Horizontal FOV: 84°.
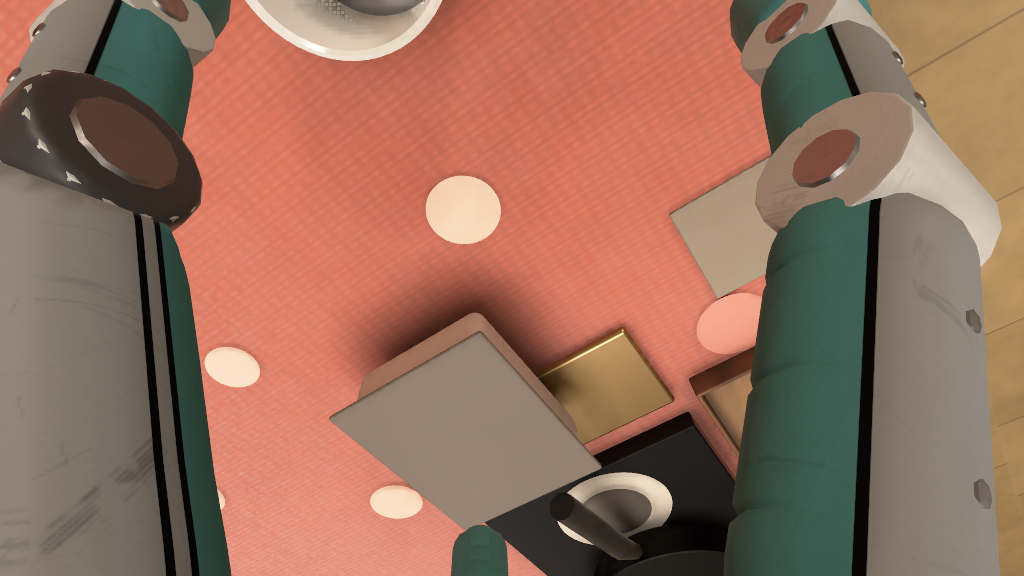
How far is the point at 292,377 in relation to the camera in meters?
0.459

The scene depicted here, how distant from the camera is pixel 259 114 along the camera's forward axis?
34.6 cm

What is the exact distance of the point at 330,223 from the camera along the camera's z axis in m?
0.387

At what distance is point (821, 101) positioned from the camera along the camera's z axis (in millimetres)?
67

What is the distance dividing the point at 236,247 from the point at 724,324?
0.365 meters

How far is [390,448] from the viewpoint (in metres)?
0.406

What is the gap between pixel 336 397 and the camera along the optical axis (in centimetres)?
47.3

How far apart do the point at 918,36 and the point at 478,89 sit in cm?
113.7

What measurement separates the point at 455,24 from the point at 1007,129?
138.2 cm

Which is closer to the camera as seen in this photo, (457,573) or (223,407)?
(457,573)

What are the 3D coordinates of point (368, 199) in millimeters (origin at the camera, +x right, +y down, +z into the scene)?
(-95, -59, 379)

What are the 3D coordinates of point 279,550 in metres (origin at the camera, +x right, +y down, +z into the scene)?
(-0.238, 0.268, 0.583)

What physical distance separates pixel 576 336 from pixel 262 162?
255 mm

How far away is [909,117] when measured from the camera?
0.055 meters

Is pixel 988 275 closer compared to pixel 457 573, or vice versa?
pixel 457 573

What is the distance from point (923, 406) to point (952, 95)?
4.744ft

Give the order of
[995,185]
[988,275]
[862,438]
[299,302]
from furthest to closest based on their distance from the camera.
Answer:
[988,275] > [995,185] > [299,302] > [862,438]

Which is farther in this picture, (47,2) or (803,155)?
(47,2)

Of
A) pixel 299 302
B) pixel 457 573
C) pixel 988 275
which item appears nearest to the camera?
pixel 457 573

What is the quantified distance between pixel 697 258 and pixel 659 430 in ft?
0.562

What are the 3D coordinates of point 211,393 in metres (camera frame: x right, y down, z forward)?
(-0.245, 0.086, 0.465)

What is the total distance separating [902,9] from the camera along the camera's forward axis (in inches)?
41.44

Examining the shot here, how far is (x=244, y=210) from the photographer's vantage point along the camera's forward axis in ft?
1.245
